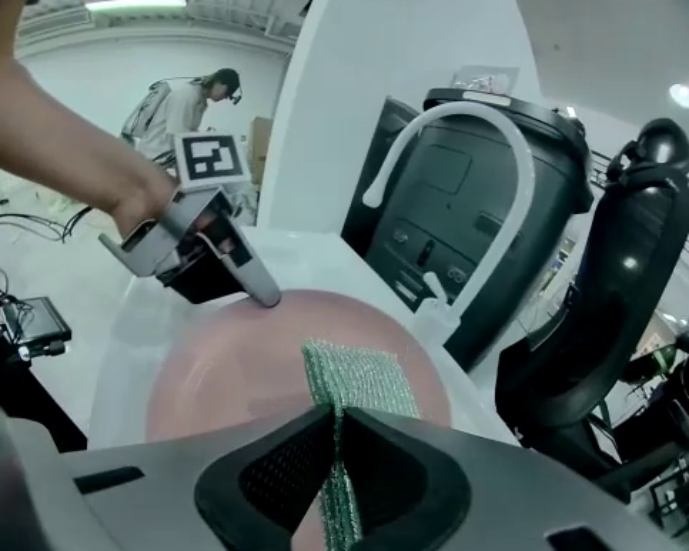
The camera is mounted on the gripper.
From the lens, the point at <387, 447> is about 2.6 in away.
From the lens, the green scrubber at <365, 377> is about 5.0 in away.
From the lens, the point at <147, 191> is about 5.8 in away.
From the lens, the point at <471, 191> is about 21.0 in away.
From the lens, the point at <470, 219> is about 21.3 in away.
